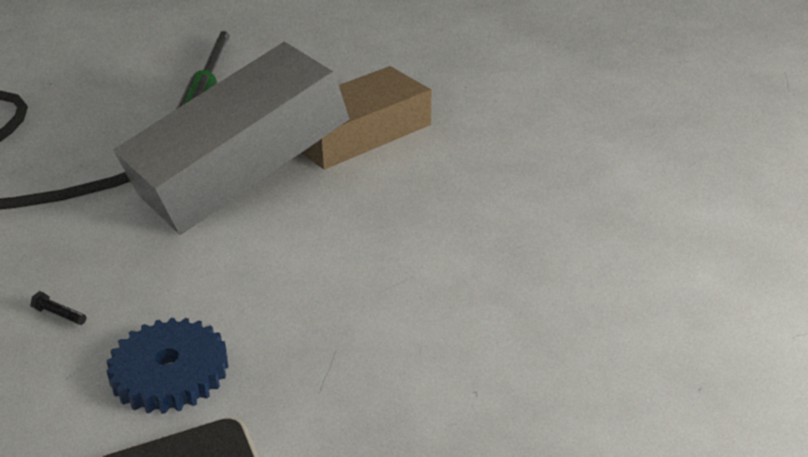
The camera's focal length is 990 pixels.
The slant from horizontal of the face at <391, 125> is 90°.
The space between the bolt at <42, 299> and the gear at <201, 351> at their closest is 1.2 inches.
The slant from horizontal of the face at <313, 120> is 90°.
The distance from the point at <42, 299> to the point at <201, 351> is 3.9 inches.
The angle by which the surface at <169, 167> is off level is 15°.
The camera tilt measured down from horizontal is 36°.
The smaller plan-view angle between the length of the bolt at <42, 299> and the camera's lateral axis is 29°.
